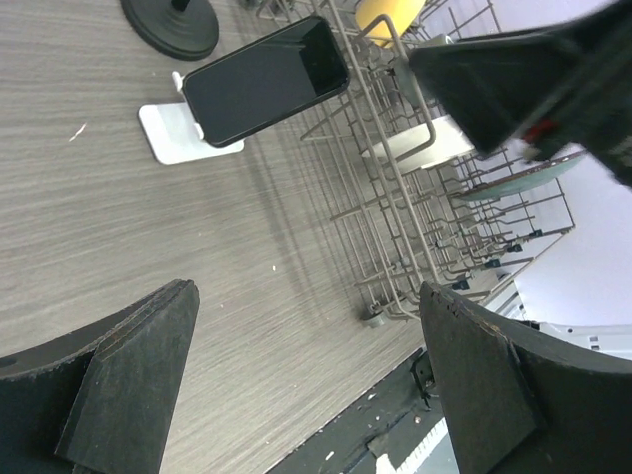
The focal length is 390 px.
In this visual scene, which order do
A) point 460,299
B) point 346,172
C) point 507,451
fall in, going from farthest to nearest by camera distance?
point 346,172 → point 460,299 → point 507,451

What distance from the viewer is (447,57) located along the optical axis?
211 mm

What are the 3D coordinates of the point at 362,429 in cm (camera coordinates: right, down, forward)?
(5.7, 23.7, 47.9)

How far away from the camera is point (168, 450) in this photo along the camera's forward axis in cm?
34.0

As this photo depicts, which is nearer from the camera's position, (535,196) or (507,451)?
(507,451)

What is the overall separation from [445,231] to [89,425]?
0.669m

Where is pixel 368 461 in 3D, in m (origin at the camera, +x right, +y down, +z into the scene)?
(0.063, 0.271, 0.469)

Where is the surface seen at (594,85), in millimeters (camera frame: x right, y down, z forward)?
(128, -70, 179)

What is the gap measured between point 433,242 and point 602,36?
508 millimetres

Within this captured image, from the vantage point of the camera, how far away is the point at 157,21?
1.404 ft

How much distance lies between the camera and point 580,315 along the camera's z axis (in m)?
0.765

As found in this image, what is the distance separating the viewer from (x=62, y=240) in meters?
0.331

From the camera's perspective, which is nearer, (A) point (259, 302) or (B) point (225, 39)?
(A) point (259, 302)

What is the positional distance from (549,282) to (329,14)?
658 mm

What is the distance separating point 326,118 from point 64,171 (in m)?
0.293

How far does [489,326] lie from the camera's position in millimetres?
95

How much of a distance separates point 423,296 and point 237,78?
29.7 centimetres

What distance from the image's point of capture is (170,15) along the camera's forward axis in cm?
43.7

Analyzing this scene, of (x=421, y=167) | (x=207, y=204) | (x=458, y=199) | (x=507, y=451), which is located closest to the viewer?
(x=507, y=451)

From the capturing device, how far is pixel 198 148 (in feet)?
1.413

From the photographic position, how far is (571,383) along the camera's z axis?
6.3 centimetres

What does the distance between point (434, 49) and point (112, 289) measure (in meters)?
0.316

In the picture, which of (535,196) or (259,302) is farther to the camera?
(535,196)
